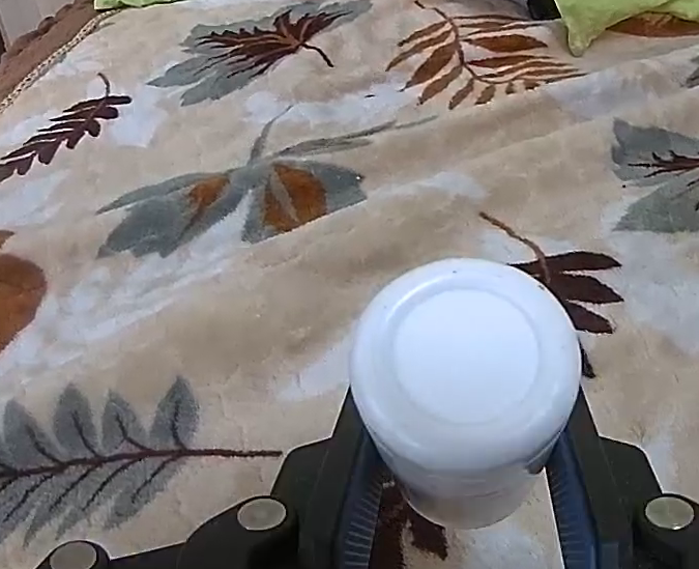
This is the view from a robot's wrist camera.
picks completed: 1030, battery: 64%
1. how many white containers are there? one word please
one
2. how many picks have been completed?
1030 picks have been completed.
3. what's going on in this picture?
a black gripper has its jaws around a white round-topped container above a beige blanket with a leaf pattern.
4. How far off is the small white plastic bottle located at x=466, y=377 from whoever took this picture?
~7.6 cm
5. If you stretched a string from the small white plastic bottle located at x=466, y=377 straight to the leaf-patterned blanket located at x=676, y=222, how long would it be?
~21.9 cm
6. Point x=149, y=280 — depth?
~27.4 cm
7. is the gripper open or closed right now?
partly open, around something
